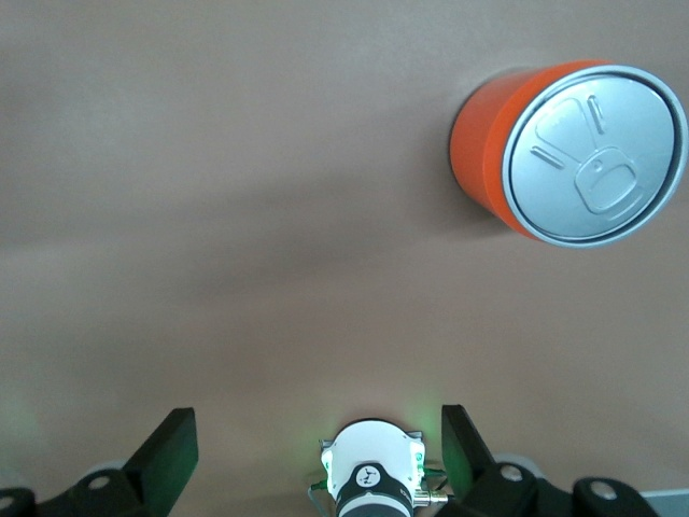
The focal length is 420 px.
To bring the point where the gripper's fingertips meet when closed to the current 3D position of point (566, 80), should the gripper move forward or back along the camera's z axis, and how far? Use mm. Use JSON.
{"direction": "forward", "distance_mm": 192}

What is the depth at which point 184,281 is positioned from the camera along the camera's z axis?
65.3cm

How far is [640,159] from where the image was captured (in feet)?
1.240

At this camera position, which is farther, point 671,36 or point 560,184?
point 671,36

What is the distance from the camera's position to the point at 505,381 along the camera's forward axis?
698mm

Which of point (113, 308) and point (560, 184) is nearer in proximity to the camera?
point (560, 184)

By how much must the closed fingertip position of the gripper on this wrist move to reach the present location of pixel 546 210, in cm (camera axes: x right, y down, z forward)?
(20.2, -10.7, 23.5)

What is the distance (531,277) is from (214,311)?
0.498 meters

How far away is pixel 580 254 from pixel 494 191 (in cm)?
29.2

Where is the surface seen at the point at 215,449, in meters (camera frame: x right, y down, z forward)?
(-0.246, 0.354, 0.774)

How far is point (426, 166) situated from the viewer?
57.8 cm

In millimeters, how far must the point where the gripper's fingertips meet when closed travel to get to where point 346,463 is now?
607

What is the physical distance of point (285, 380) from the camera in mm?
713

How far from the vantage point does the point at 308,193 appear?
0.597 meters

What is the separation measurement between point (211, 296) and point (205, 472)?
0.379 metres

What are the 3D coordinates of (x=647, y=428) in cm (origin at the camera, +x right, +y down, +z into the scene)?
(52.5, 29.4, 72.2)

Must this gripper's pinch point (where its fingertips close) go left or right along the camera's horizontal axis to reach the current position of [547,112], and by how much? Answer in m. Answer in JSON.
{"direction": "right", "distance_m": 0.188}

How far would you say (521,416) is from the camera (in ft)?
2.370

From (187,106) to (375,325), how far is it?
42.2cm

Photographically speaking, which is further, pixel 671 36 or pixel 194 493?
pixel 194 493

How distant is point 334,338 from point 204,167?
1.081ft

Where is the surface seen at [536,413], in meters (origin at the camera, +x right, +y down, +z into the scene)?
(0.329, 0.266, 0.719)

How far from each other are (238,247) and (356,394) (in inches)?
12.70

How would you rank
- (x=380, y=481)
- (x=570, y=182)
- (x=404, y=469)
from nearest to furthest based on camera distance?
1. (x=570, y=182)
2. (x=380, y=481)
3. (x=404, y=469)

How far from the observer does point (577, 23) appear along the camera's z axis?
0.510 meters

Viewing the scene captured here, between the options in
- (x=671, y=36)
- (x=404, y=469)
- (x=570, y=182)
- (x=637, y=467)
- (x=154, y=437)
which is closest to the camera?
(x=154, y=437)

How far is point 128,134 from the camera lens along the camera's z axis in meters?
0.575
